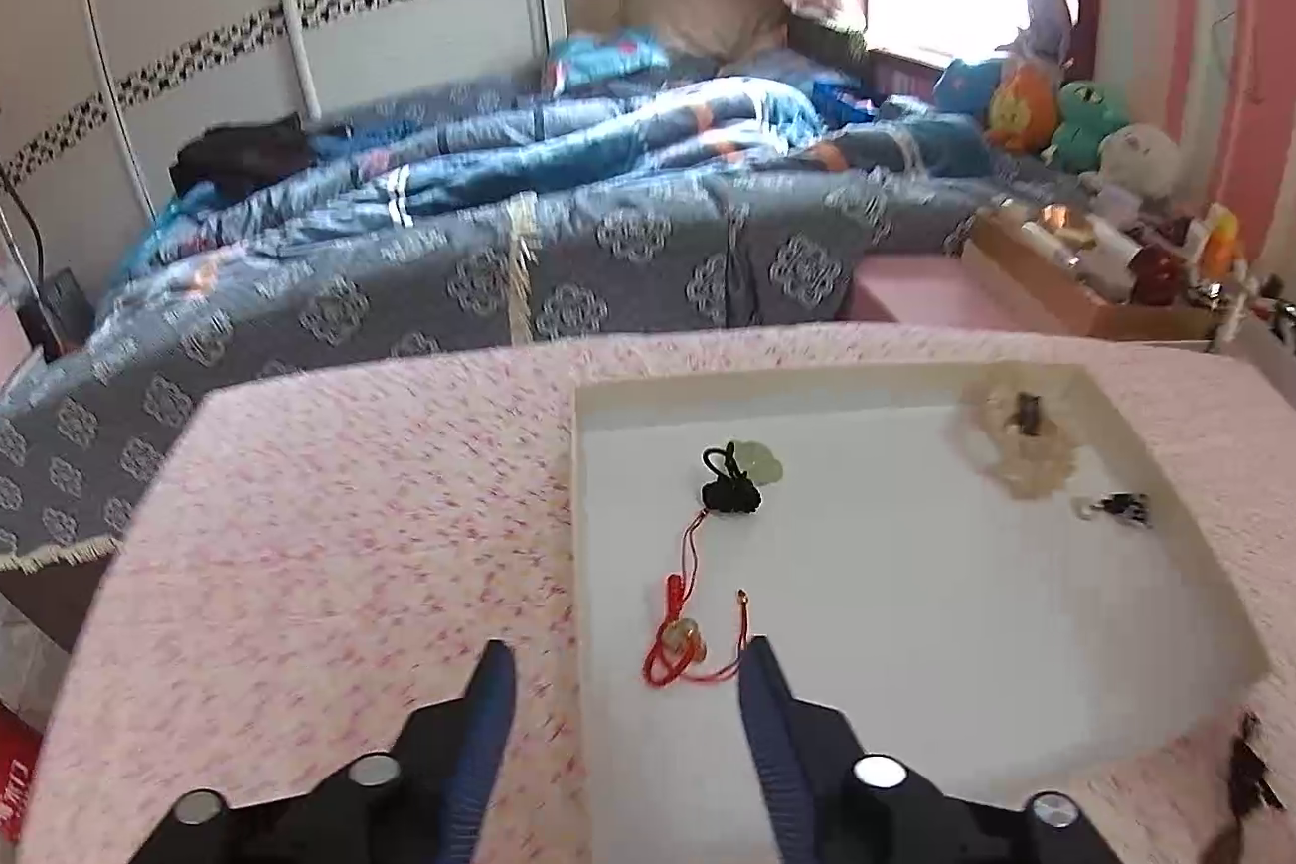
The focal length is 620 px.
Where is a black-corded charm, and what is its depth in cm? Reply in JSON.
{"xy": [731, 492], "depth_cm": 28.6}
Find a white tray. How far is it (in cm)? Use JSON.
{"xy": [1008, 644], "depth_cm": 23.2}
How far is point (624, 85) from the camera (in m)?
1.706
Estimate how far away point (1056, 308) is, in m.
0.514
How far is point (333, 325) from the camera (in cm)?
62.0
